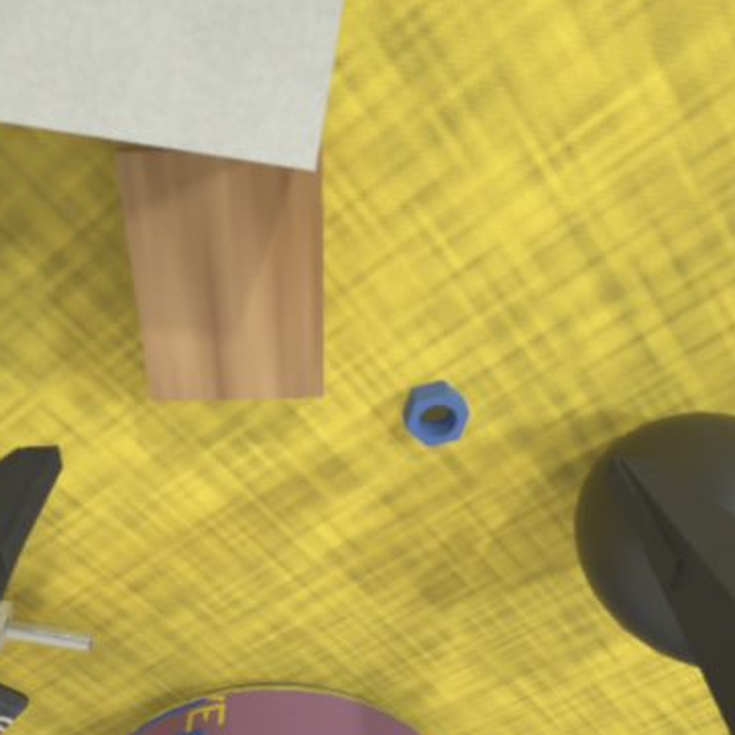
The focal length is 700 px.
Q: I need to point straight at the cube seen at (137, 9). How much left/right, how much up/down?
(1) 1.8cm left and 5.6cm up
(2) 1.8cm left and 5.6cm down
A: 1
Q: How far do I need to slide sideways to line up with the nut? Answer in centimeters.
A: 1.9cm right.
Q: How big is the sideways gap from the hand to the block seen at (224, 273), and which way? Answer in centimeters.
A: 1.5cm left.
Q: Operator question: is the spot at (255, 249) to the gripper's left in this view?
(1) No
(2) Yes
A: 2
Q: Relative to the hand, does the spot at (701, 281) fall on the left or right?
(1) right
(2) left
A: 1
